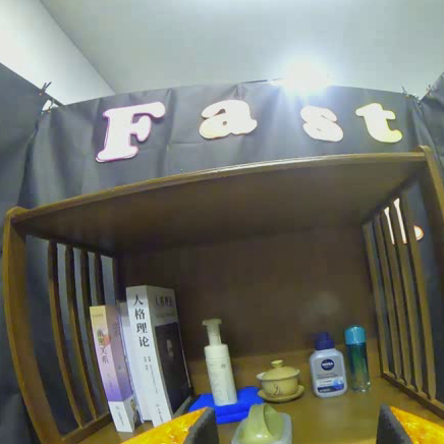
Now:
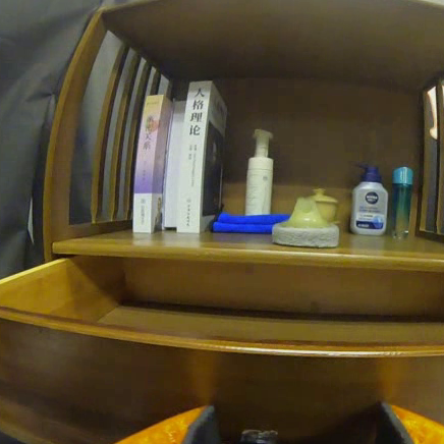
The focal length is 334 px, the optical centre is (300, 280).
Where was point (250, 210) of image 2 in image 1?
[216, 396]
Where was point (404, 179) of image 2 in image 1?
[356, 339]
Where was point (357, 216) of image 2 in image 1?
[318, 383]
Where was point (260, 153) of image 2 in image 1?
[213, 341]
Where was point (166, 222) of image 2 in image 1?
[144, 416]
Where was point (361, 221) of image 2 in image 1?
[321, 387]
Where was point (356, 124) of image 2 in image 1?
[301, 277]
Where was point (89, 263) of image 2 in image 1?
out of view
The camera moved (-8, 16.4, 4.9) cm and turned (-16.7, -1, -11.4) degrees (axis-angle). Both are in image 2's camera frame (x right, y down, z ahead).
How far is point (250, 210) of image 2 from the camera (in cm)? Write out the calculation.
Match in image 1: (216, 396)
Lens distortion: too large to triangulate
Depth by eye: about 54.5 cm
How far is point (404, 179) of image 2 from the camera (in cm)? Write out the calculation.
Match in image 1: (356, 339)
Lens distortion: too large to triangulate
Depth by eye: about 54.6 cm
